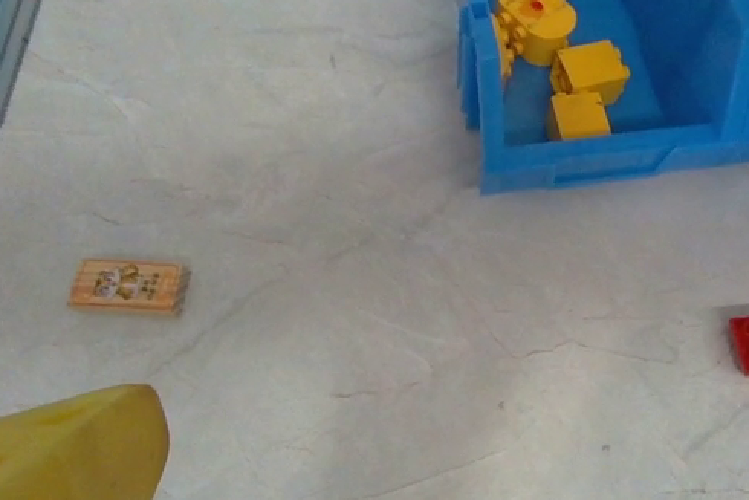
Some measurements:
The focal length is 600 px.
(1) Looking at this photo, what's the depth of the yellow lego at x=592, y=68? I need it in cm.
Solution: 39.5 cm or so.
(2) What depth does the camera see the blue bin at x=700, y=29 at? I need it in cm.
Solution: That's 35.5 cm.
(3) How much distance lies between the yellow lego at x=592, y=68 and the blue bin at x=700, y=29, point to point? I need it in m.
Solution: approx 0.070 m
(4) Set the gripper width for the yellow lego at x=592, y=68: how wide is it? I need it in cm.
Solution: It's about 5.1 cm across.
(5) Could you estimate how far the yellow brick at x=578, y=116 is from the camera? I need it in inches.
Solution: That's 14.8 in.
